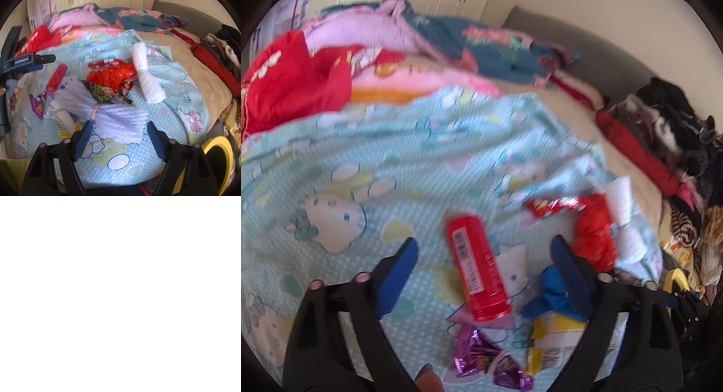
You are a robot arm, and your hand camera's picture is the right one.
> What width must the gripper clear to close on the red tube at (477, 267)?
roughly 33 millimetres
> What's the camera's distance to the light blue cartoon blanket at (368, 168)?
roughly 188 millimetres
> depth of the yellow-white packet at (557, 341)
roughly 111 millimetres
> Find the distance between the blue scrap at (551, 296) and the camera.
roughly 139 millimetres
